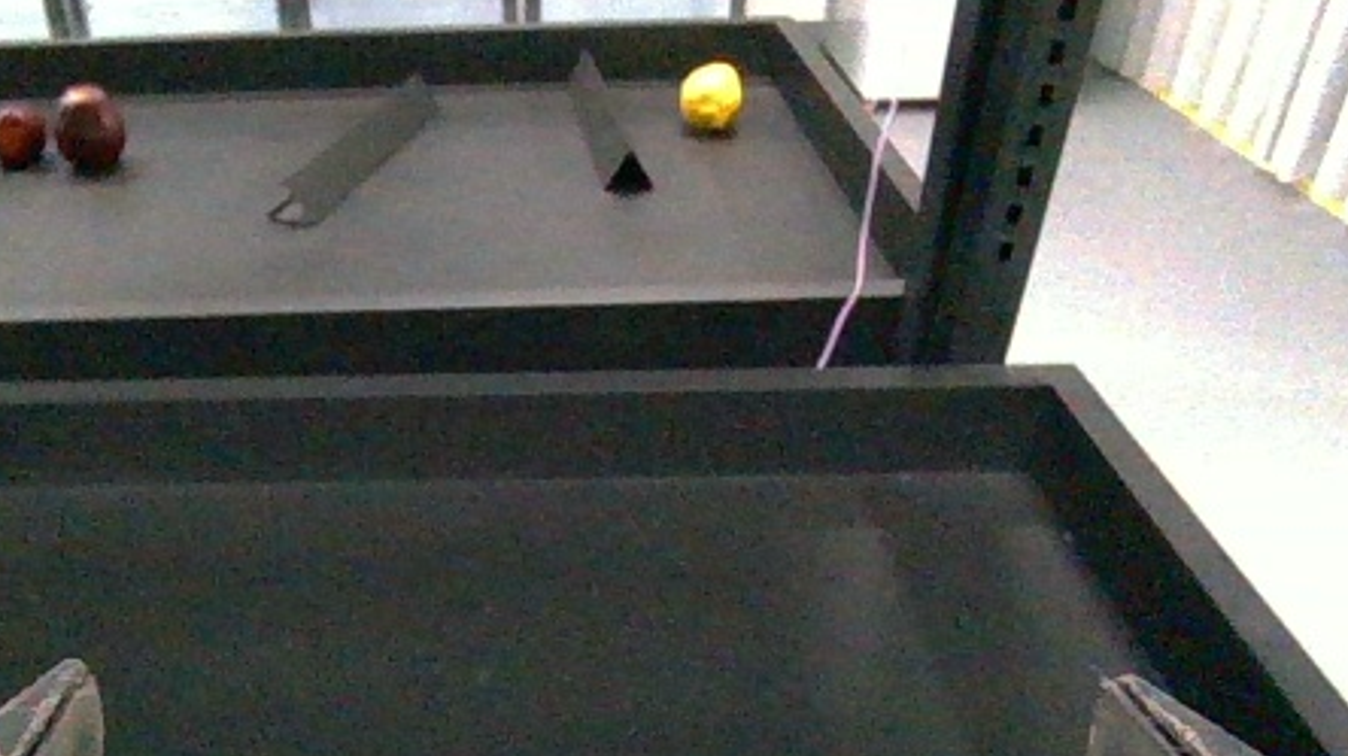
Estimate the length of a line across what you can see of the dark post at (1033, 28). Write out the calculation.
Physical size ≈ 7.5 cm
Opposite edges: (962, 10), (1091, 43)
Apparent size = √((1091 − 962)² + (43 − 10)²) = 133 px
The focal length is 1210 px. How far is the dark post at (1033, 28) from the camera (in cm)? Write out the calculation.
Depth = focal length × physical size / apparent size = 1210 × 7.5 / 133 = 68.2 cm
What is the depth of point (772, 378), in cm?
80.2
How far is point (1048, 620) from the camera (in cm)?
69.5
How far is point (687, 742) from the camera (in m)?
0.621
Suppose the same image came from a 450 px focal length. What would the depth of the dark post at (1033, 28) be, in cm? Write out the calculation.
Depth = focal length × physical size / apparent size = 450 × 7.5 / 133 = 25.4 cm
